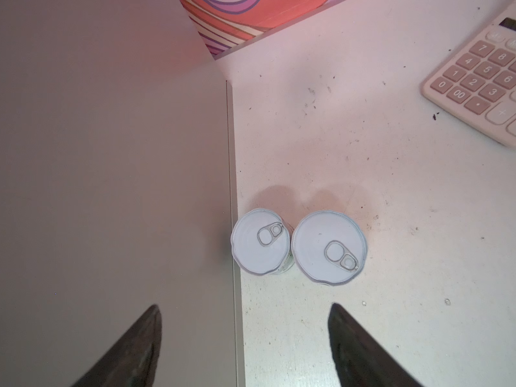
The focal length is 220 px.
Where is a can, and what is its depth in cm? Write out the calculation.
Position in the image: (261, 233)
Endpoints: (231, 242), (290, 241)
Size in pixels = √((290 - 231)² + (242 - 241)²) = 59 px
Physical size ≈ 7.3 cm
Distance = focal length · physical size / size in pixels = 220 · 7.3 / 59 = 27.2 cm
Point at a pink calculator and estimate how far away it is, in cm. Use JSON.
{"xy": [497, 85], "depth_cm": 24.4}
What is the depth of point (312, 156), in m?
0.326
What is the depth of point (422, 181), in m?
0.262
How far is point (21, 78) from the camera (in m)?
0.112
